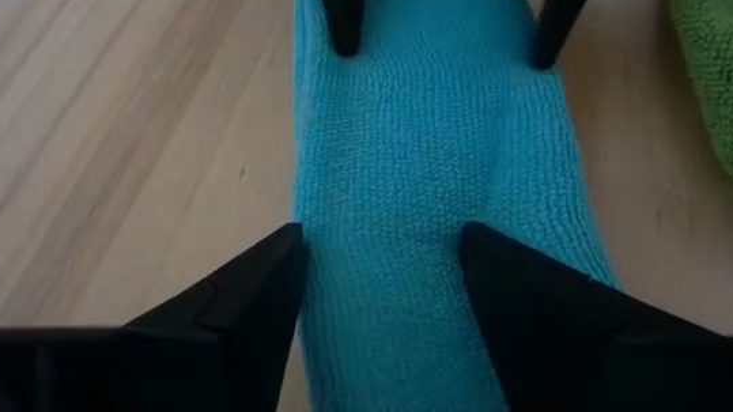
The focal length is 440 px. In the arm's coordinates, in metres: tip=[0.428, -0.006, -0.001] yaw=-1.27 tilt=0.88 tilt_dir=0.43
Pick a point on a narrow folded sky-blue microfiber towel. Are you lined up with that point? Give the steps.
Narrow folded sky-blue microfiber towel: at (437, 181)
Going straight down, the gripper lands at: (392, 248)
Offset right in the picture ≈ 0.013 m
Offset up in the picture ≈ 0.017 m
Picture right, in the arm's axes = (cos(yaw), sin(yaw)) = (cos(-1.27), sin(-1.27)) = (0.296, -0.955)
Picture up, in the arm's axes = (-sin(yaw), cos(yaw)) = (0.955, 0.296)
Move = offset right × picture right + offset up × picture up = 0.013 × (0.296, -0.955) + 0.017 × (0.955, 0.296) = (0.020, -0.007) m
Target = tip + move = (0.428, -0.006) + (0.020, -0.007) = (0.448, -0.013) m
Length of the move = √(0.020² + (-0.007)²) = 0.021 m
Lined up (within 0.02 m)? 0.021 ≥ 0.02, so no
